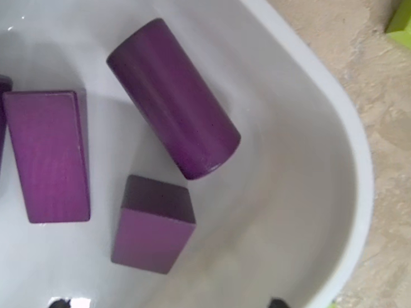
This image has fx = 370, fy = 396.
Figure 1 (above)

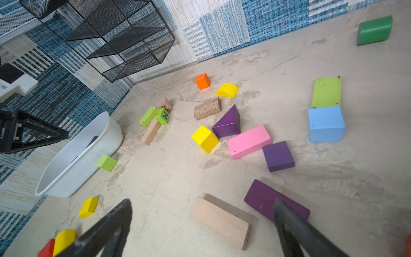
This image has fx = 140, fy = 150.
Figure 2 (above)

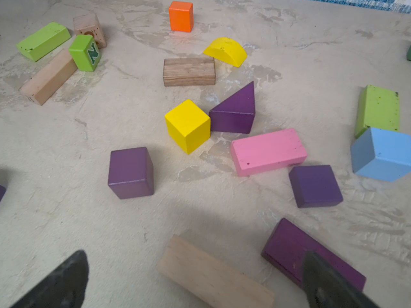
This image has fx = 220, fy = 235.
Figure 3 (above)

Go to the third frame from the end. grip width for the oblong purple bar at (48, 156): 3 cm
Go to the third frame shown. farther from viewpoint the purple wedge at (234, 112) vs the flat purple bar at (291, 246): the purple wedge
